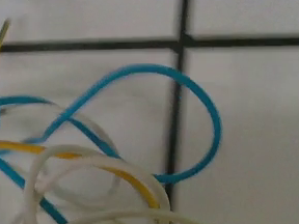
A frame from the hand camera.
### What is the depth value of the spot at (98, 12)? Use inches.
5.2 in

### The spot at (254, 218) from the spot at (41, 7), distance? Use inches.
3.7 in

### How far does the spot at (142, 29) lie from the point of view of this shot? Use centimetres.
12.8 cm

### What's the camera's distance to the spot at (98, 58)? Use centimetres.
12.8 cm

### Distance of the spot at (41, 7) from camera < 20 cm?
yep

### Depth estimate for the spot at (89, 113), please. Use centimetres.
12.4 cm

